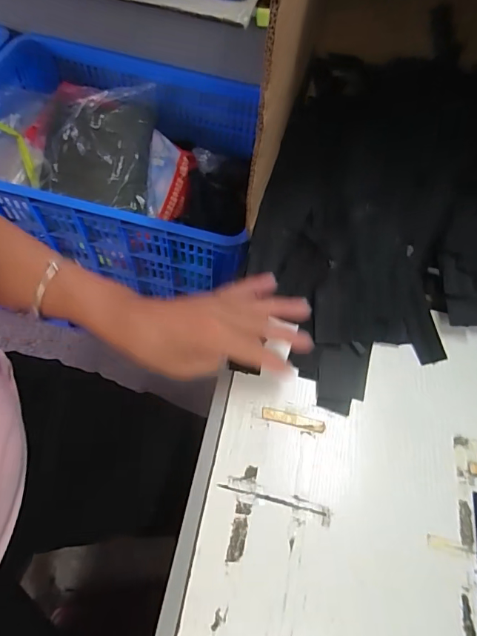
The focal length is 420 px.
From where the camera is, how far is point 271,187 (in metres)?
0.473

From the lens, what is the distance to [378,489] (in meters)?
0.386

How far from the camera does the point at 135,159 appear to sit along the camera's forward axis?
83.8 centimetres

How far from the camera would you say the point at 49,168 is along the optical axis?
79.5 cm

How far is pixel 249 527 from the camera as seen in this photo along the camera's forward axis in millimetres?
366

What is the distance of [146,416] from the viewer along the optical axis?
0.531 metres

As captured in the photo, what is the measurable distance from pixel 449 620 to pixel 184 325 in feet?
1.004

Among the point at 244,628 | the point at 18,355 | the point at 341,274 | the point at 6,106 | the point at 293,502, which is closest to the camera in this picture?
the point at 244,628

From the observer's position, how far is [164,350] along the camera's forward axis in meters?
0.360

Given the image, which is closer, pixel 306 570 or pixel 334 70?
pixel 306 570

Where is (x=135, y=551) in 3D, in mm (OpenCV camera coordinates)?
(-220, 492, 968)

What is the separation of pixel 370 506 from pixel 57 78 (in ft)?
3.191

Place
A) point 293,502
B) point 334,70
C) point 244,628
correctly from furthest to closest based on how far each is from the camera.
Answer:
point 334,70 > point 293,502 > point 244,628

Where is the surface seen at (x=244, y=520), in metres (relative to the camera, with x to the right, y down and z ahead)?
(0.005, 0.164, 0.368)

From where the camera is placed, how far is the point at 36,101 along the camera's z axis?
34.71 inches

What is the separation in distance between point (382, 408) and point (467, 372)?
10.4 cm

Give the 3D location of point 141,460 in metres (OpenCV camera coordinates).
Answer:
(-0.112, 0.161, 0.511)

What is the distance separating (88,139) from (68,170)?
78 millimetres

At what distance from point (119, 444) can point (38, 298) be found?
0.215m

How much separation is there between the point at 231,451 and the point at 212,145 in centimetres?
77.3

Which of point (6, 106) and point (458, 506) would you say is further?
point (6, 106)

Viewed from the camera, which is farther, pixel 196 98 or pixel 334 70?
pixel 196 98

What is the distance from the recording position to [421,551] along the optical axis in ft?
1.210
